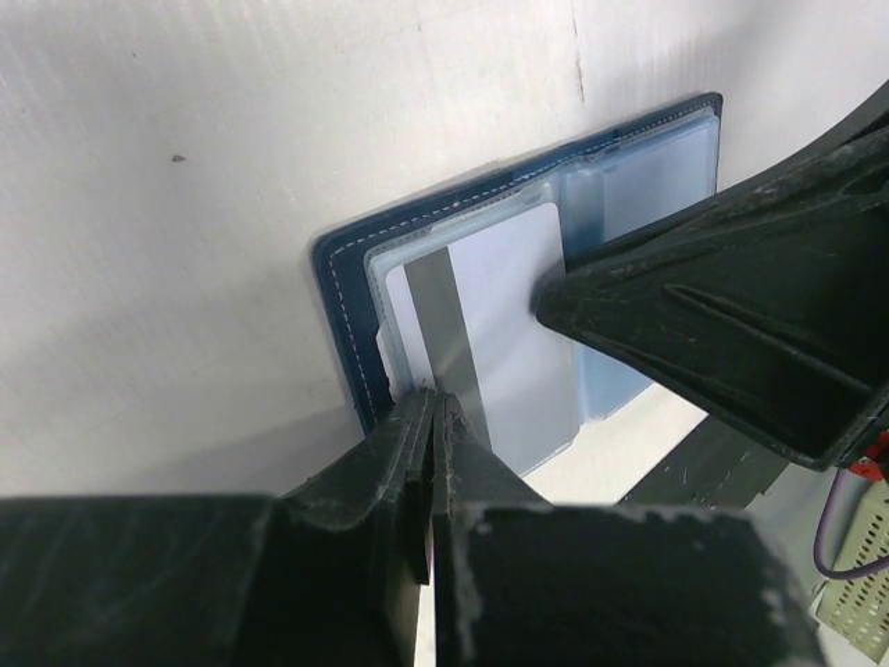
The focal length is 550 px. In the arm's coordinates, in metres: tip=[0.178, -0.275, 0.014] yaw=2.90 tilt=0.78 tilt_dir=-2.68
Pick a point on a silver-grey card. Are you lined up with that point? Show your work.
Silver-grey card: at (493, 327)
Going straight down, the gripper lands at: (420, 388)
Error right in the image ≈ 0.023 m
Error up in the image ≈ 0.015 m
Image right, in the arm's axes = (cos(yaw), sin(yaw)) = (cos(2.90), sin(2.90)) = (-0.971, 0.239)
Image up, in the arm's axes = (-sin(yaw), cos(yaw)) = (-0.239, -0.971)
Move = error right × image right + error up × image up = 0.023 × (-0.971, 0.239) + 0.015 × (-0.239, -0.971) = (-0.026, -0.009) m
New position = tip + move = (0.178, -0.275) + (-0.026, -0.009) = (0.152, -0.284) m
Distance to move = √((-0.026)² + (-0.009)²) = 0.028 m
Lined up (within 0.02 m)? 0.028 ≥ 0.02, so no
